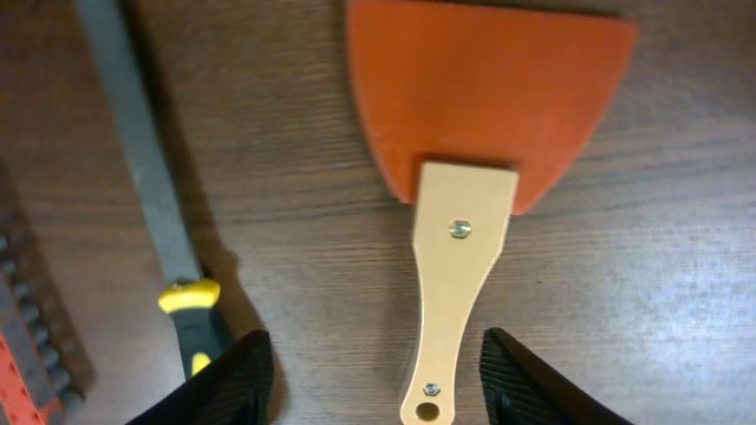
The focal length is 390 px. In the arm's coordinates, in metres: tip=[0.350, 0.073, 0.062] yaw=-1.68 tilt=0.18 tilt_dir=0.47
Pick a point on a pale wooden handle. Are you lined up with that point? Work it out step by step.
Pale wooden handle: pixel (455, 294)
Where the gripper would land: (394, 241)
Gap right in the image: about 0.026 m
Gap up in the image: about -0.016 m
Image right, in the arm's axes = (cos(yaw), sin(yaw)) = (cos(-1.68), sin(-1.68)) = (-0.109, -0.994)
Image up, in the arm's axes = (-sin(yaw), cos(yaw)) = (0.994, -0.109)
Move = gap right * image right + gap up * image up = 0.026 * (-0.109, -0.994) + (-0.016) * (0.994, -0.109) = (-0.019, -0.024) m
Target = tip + move = (0.350, 0.073) + (-0.019, -0.024) = (0.331, 0.049) m
Distance to move = sqrt((-0.019)^2 + (-0.024)^2) = 0.031 m
Lined up (within 0.02 m)? 0.031 >= 0.02, so no
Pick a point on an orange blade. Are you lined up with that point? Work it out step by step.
Orange blade: pixel (484, 96)
Where the gripper would land: (394, 241)
Gap right in the image: about 0.032 m
Gap up in the image: about 0.060 m
Image right, in the arm's axes = (cos(yaw), sin(yaw)) = (cos(-1.68), sin(-1.68)) = (-0.109, -0.994)
Image up, in the arm's axes = (-sin(yaw), cos(yaw)) = (0.994, -0.109)
Move = gap right * image right + gap up * image up = 0.032 * (-0.109, -0.994) + 0.060 * (0.994, -0.109) = (0.056, -0.038) m
Target = tip + move = (0.350, 0.073) + (0.056, -0.038) = (0.406, 0.035) m
Distance to move = sqrt(0.056^2 + (-0.038)^2) = 0.068 m
Lined up (within 0.02 m)? 0.068 >= 0.02, so no
